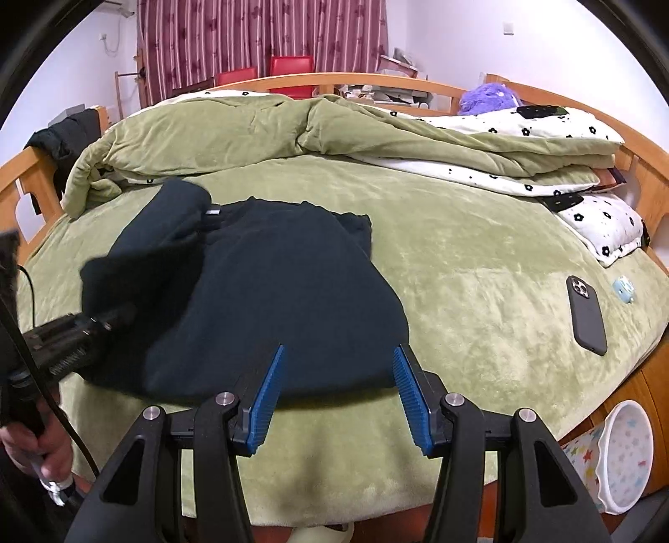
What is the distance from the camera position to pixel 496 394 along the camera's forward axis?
19.6 cm

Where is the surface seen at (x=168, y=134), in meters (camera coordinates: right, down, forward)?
(-0.527, -0.461, 0.562)

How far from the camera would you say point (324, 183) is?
504 mm

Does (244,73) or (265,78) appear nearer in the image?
(265,78)

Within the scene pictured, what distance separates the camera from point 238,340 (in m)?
0.212

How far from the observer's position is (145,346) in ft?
0.630

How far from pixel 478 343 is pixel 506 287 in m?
0.112

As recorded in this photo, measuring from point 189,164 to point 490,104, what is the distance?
119.4cm

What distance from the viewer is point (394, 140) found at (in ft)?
1.786

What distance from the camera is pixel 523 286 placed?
0.961ft

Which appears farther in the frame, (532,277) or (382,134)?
(382,134)

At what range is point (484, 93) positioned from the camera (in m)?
0.800

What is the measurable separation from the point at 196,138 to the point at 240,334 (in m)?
0.693

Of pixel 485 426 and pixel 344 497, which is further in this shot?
pixel 344 497

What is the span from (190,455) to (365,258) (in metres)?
0.256

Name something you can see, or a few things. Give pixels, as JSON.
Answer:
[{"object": "patterned bin", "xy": [627, 451]}, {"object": "dark phone", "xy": [586, 313]}]

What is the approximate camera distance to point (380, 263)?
323 millimetres

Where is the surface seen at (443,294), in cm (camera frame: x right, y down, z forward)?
(12.0, 1.1, 28.3)
